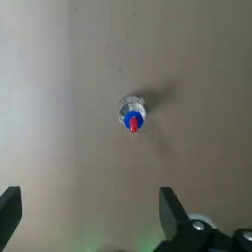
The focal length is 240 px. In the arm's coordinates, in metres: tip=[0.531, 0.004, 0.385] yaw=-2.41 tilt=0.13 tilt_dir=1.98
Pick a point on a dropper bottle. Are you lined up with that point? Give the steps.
Dropper bottle: pixel (132, 114)
Where the gripper would land: (108, 91)
Error right in the picture: about 0.047 m
Error up in the picture: about -0.024 m
Picture right, in the arm's axes = (cos(yaw), sin(yaw)) = (cos(-2.41), sin(-2.41)) = (-0.744, -0.668)
Picture up, in the arm's axes = (-sin(yaw), cos(yaw)) = (0.668, -0.744)
Move = error right * picture right + error up * picture up = 0.047 * (-0.744, -0.668) + (-0.024) * (0.668, -0.744) = (-0.051, -0.014) m
Target = tip + move = (0.531, 0.004) + (-0.051, -0.014) = (0.480, -0.010) m
Distance to move = sqrt((-0.051)^2 + (-0.014)^2) = 0.053 m
Lined up (within 0.02 m)? 0.053 >= 0.02, so no
